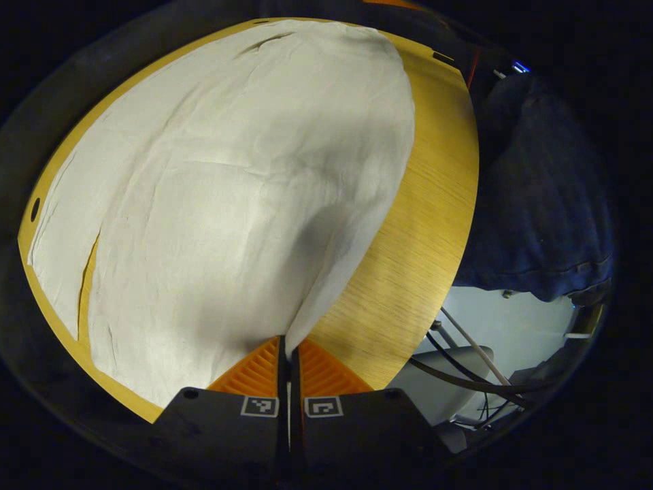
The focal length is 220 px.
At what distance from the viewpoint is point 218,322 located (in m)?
0.13

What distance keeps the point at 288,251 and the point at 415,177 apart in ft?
0.37

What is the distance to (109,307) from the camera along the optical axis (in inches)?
4.60

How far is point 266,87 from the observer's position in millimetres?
153

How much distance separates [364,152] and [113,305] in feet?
0.86

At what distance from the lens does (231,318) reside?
0.423ft

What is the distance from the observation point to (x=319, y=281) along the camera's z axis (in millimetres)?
134

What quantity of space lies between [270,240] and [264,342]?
7.9 centimetres

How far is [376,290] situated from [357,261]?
0.03 metres

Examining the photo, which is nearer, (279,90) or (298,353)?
(298,353)

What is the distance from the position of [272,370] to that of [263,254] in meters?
0.08

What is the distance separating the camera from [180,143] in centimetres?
14.2

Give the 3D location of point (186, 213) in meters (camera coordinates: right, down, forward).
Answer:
(-0.102, -0.027, 0.134)

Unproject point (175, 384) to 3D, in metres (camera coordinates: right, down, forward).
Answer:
(-0.125, 0.141, 0.118)

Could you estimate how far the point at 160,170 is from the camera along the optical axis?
13.8cm

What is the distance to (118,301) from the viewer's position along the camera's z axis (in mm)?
120

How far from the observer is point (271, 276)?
133mm

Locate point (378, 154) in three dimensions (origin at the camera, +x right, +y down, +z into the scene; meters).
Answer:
(0.041, -0.076, 0.148)

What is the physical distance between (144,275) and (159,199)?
7.3 centimetres
